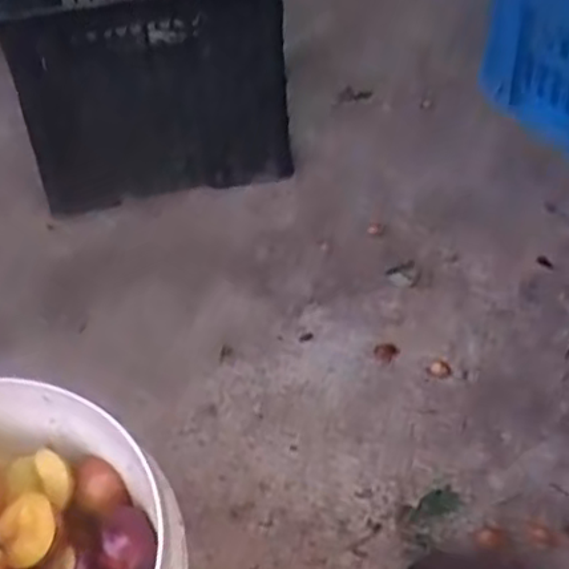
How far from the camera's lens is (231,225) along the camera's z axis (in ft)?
3.698

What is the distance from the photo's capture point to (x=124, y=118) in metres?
1.042

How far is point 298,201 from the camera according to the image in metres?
1.136

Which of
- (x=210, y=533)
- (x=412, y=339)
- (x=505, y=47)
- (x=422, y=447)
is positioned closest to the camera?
(x=505, y=47)

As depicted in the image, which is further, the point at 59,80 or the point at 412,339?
the point at 59,80

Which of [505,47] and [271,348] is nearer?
[505,47]

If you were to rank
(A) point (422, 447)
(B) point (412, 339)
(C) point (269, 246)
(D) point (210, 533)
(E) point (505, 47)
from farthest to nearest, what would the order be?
(C) point (269, 246), (B) point (412, 339), (A) point (422, 447), (D) point (210, 533), (E) point (505, 47)

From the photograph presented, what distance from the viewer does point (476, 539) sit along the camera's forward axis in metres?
0.737

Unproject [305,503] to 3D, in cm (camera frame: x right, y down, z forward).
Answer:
(1.9, 20.6, 76.2)

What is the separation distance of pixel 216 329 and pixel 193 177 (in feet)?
0.858

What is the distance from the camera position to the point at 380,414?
0.847m

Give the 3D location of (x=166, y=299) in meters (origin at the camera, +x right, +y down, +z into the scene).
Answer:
(-0.141, 0.018, 0.964)

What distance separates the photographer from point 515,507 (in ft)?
2.484

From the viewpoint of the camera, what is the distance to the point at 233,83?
0.995 metres

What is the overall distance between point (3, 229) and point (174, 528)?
2.174ft

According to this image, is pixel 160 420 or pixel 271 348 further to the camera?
pixel 271 348

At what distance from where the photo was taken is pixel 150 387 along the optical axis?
85.9 centimetres

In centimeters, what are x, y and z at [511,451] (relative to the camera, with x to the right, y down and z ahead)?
(22.1, 16.3, 79.8)

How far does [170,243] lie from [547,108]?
0.514m

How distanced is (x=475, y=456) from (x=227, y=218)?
489 mm

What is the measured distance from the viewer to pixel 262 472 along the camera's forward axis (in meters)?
0.788

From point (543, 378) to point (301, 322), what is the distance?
0.272m

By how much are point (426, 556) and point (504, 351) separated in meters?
0.280
